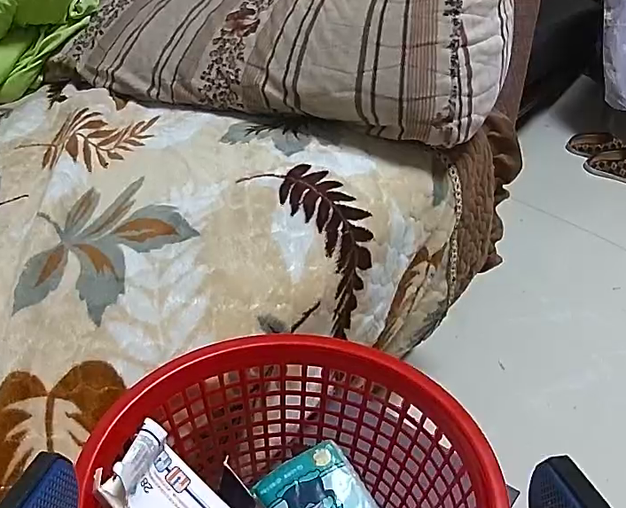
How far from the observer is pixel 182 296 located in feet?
1.161

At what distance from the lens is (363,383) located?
0.307 m

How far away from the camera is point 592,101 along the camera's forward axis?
1.862 meters

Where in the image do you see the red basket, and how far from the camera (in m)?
[479,487], 0.242 m

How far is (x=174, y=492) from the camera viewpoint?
9.59 inches

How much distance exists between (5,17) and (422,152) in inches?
22.89

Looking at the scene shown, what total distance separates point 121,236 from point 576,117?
1.793 m

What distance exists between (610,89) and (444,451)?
157.5 centimetres

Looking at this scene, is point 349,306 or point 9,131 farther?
point 9,131

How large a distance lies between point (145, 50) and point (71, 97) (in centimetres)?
11.0

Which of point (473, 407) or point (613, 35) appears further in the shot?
point (613, 35)

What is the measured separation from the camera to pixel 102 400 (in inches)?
11.36

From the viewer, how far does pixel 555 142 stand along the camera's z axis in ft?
5.147

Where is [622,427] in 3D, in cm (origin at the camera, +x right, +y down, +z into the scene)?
(51.8, 27.7, 76.7)

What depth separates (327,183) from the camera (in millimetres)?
464

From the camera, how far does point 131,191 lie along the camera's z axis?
17.81 inches

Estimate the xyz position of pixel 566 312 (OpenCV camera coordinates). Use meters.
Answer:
(0.496, 0.107, 0.982)

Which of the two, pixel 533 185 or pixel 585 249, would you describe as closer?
pixel 585 249
